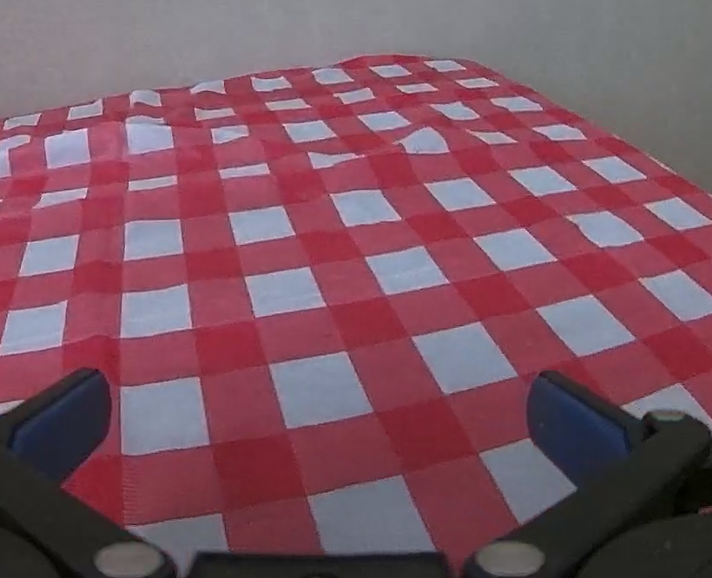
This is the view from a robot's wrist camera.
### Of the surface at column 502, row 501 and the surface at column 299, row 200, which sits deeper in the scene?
surface at column 299, row 200

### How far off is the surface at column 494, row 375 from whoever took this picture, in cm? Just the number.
23.4

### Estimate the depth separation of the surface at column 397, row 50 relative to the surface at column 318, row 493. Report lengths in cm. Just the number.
40.7

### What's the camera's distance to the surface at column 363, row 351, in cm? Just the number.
24.7

